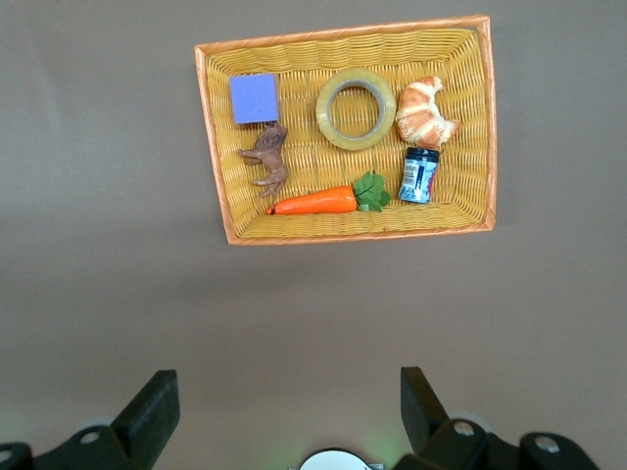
Relative to my fingers, the carrot toy is on my right.
The picture puts the carrot toy at a depth of 22.5 inches.
In the gripper's forward direction, the gap from the tips to the purple block measures 14.8 inches.
